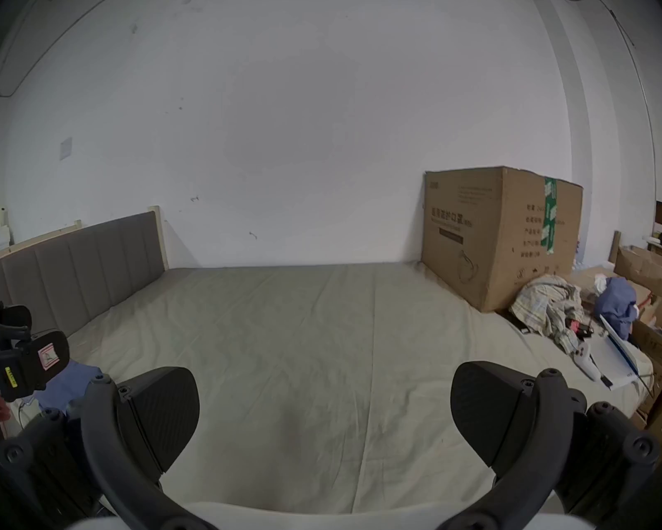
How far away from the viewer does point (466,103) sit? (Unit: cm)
The depth of point (466,103) is 97.3cm.

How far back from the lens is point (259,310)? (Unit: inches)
The z-distance from the camera to point (259,310) is 30.9in.

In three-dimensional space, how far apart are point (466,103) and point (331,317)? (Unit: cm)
From point (466,103) to point (331,317) it is 133.9cm.

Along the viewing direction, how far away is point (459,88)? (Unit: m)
Point (459,88) sits 0.940m from the camera.

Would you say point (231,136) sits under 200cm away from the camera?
Yep

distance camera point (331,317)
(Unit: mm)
From the lens, point (331,317) is about 743mm away.

